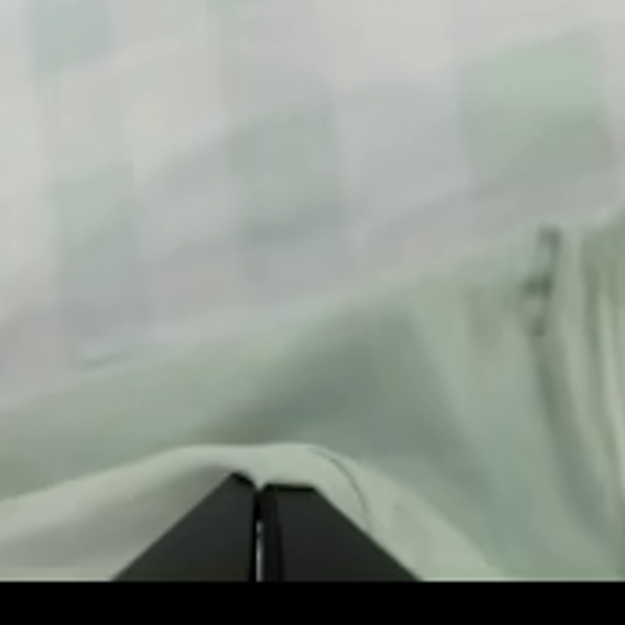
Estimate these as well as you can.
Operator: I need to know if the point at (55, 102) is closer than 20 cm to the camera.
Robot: No.
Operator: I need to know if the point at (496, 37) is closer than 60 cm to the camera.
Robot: Yes.
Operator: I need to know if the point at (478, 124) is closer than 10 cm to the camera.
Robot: No.
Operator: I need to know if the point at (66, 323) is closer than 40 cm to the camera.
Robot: Yes.
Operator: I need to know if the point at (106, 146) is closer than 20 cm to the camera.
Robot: No.
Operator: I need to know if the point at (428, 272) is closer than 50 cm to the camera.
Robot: Yes.
